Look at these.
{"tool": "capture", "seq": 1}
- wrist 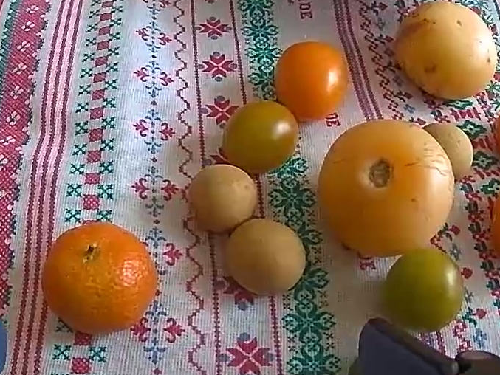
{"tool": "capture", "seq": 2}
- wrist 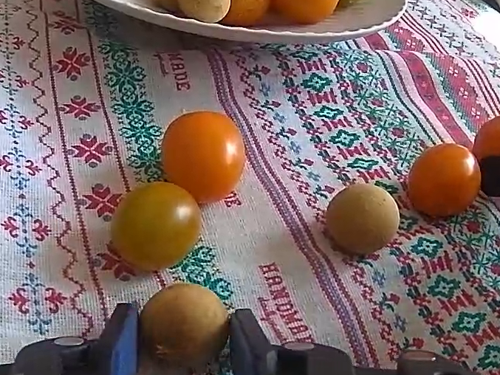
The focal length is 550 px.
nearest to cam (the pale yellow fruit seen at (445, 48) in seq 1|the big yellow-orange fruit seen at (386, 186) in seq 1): The big yellow-orange fruit
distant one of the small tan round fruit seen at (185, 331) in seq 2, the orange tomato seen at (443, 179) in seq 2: The orange tomato
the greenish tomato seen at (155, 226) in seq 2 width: 3 cm
